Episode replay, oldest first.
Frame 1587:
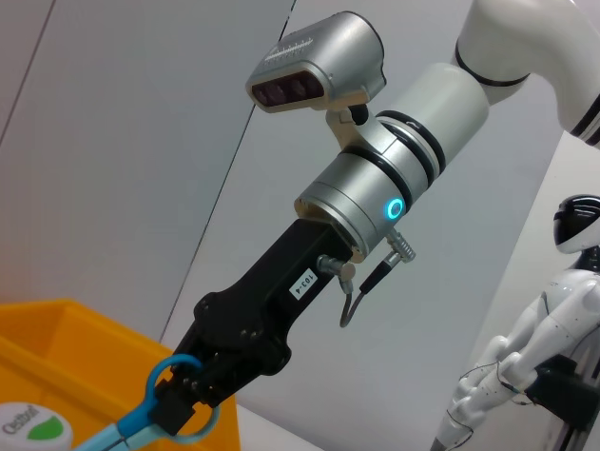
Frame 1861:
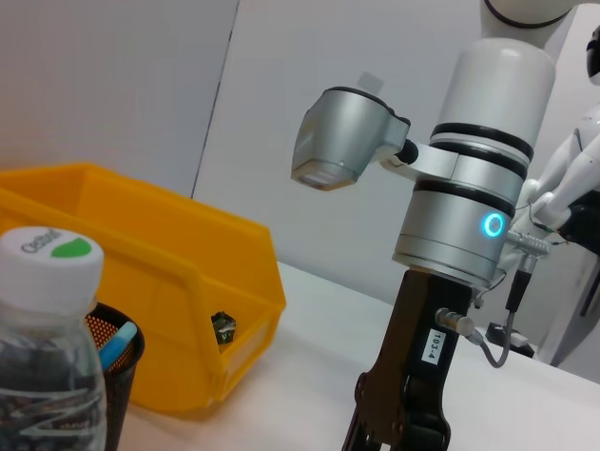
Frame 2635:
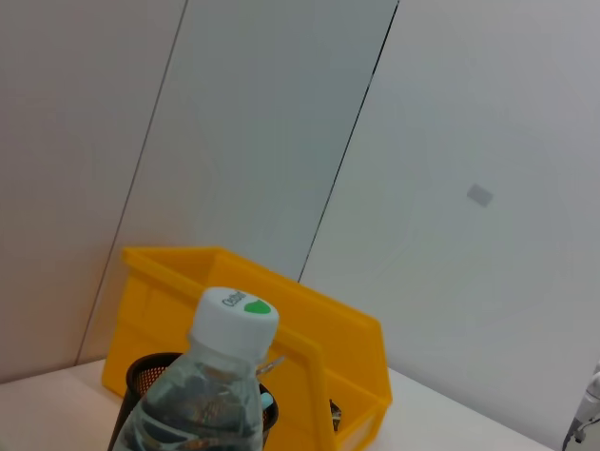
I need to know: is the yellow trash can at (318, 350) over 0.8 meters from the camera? no
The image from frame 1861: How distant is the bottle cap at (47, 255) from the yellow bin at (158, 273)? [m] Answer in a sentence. It comes to 0.197 meters.
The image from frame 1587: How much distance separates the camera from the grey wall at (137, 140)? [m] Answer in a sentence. The camera is 0.612 meters from the grey wall at (137, 140).
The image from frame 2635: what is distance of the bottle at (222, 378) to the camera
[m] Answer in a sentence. The camera is 0.222 meters from the bottle at (222, 378).
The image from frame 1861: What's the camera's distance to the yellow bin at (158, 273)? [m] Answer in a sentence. The yellow bin at (158, 273) sits about 0.375 meters away.
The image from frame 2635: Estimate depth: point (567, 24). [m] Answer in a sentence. It's 0.748 meters away.
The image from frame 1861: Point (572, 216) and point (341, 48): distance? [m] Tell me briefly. ~1.429 meters
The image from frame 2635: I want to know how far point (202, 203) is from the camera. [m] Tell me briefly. 0.590 meters or so.
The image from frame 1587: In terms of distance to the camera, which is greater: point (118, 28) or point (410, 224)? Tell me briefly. Point (410, 224), I'd say.
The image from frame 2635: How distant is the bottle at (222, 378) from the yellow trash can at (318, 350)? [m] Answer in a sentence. It's about 0.181 meters.
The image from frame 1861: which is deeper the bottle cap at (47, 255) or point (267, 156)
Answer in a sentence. Point (267, 156) sits farther back.
